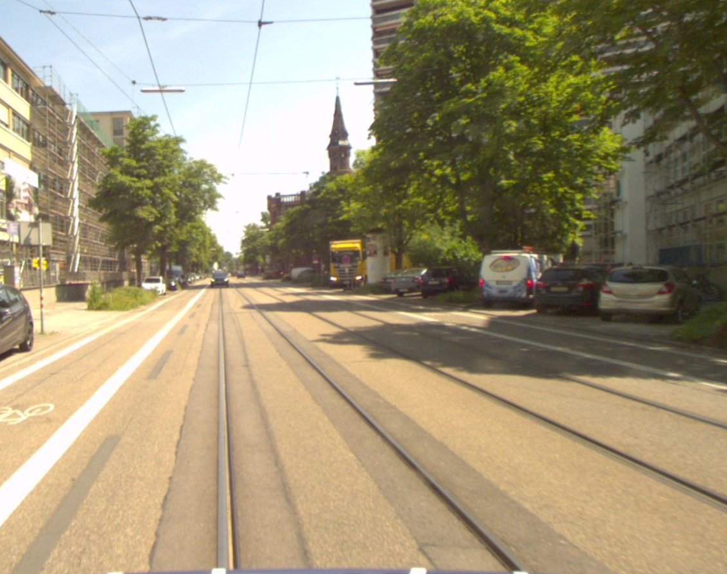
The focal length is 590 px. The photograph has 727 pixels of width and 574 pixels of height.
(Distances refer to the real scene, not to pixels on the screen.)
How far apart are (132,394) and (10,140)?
47.8 metres

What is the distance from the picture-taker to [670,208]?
39248 mm

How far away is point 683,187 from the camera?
3491 centimetres

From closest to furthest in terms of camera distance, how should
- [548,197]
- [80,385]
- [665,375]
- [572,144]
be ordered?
[80,385], [665,375], [572,144], [548,197]

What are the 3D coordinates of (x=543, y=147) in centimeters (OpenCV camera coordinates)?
(677, -572, 2649)

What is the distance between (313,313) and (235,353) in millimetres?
10988

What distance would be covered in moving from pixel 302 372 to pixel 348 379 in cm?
97

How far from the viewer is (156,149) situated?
3404 cm

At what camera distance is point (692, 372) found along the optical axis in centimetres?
1056

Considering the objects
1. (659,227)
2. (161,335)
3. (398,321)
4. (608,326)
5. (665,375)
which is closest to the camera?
(665,375)

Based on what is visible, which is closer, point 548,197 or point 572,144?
point 572,144

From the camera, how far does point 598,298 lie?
17.1 metres

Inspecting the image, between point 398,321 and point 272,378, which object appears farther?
point 398,321

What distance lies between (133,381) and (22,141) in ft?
164

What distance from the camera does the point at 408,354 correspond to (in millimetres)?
11879

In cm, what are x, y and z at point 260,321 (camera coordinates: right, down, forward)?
(-358, 113, 1940)

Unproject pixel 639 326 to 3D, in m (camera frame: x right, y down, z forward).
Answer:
(6.77, 1.02, 17.69)

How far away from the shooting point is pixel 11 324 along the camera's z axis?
31.4 feet

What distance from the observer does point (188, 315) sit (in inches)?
854

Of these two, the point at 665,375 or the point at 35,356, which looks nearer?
the point at 665,375

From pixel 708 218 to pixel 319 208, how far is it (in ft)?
111

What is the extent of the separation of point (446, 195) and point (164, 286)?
857 inches

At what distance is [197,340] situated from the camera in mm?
13455
